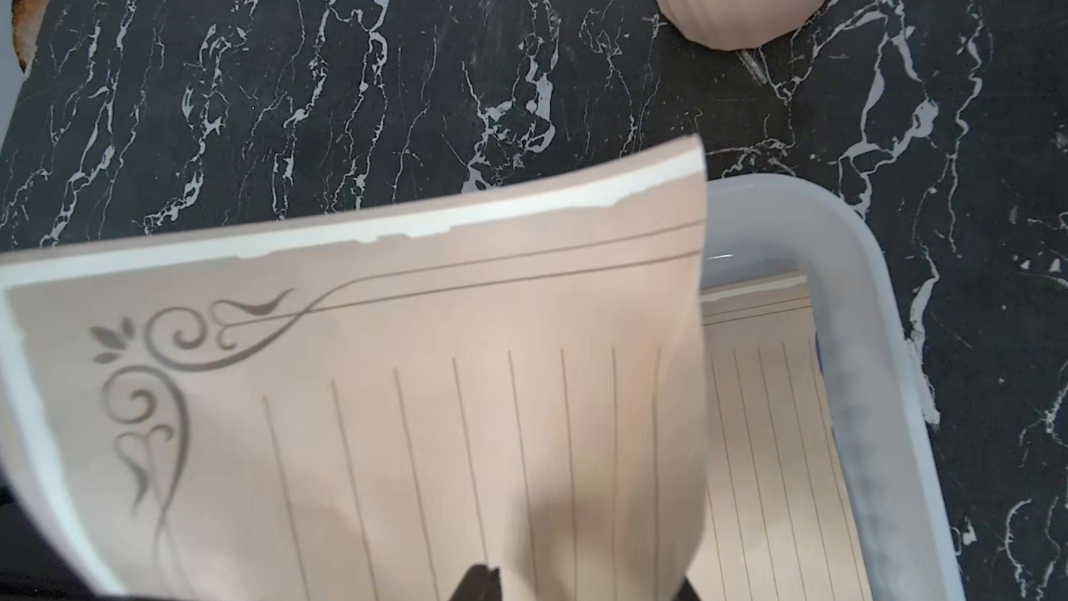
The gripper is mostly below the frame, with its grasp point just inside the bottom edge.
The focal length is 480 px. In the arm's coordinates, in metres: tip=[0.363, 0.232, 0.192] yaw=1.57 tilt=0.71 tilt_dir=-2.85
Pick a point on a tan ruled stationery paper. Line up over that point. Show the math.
Tan ruled stationery paper: pixel (305, 412)
Going straight down, the gripper lands at: (657, 481)
Offset right in the picture ≈ -0.058 m
Offset up in the picture ≈ 0.032 m
Picture right, in the arm's axes = (cos(yaw), sin(yaw)) = (cos(1.57), sin(1.57)) = (0.001, 1.000)
Picture up, in the arm's axes = (-sin(yaw), cos(yaw)) = (-1.000, 0.001)
Move = offset right × picture right + offset up × picture up = -0.058 × (0.001, 1.000) + 0.032 × (-1.000, 0.001) = (-0.032, -0.058) m
New position = tip + move = (0.363, 0.232) + (-0.032, -0.058) = (0.331, 0.174) m
Distance to move = √((-0.032)² + (-0.058)²) = 0.066 m
Lined up before moving (within 0.02 m)? 0.066 ≥ 0.02, so no
